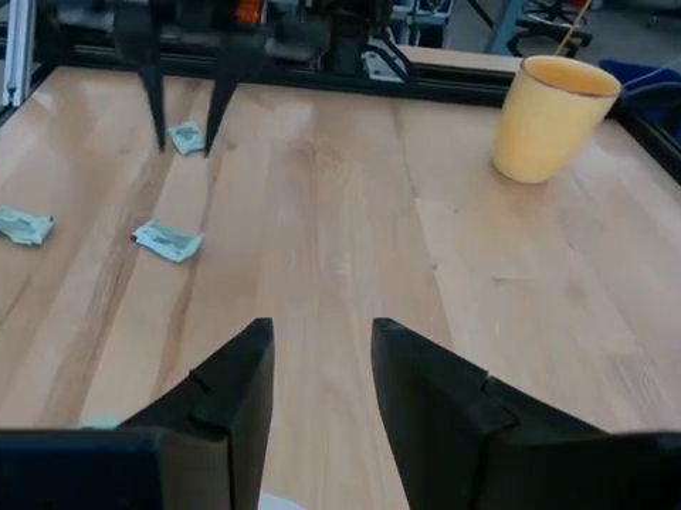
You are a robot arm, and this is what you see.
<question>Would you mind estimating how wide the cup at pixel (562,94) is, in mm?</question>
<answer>around 82 millimetres</answer>
